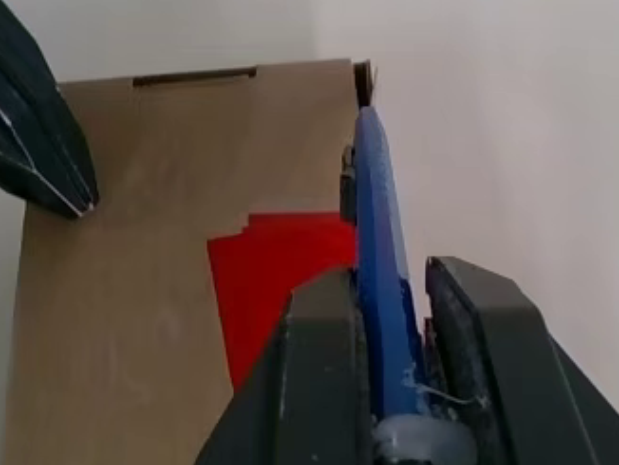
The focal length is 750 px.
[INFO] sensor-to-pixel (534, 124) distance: 26.2 centimetres
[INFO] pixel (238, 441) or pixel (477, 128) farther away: Pixel (477, 128)
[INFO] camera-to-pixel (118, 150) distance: 18.7 centimetres
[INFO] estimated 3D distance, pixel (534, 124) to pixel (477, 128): 2.0 centimetres
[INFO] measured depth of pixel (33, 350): 16.4 centimetres
